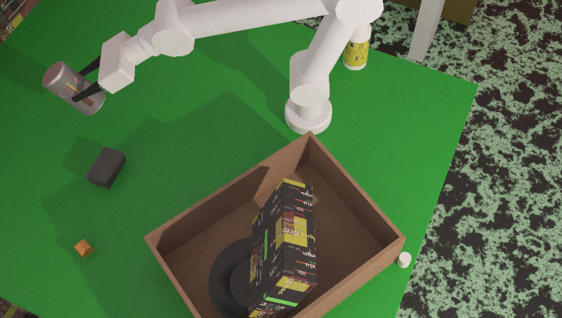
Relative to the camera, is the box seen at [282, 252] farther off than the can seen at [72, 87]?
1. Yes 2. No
2
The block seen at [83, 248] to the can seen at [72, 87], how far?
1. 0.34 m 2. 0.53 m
1
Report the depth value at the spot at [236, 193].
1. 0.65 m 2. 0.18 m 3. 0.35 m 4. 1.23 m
4
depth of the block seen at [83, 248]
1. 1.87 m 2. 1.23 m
2
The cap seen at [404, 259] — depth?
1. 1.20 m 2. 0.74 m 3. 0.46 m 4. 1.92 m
1
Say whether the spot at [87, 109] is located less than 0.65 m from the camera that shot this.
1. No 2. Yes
1
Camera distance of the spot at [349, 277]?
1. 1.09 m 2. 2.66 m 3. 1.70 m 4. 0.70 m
1
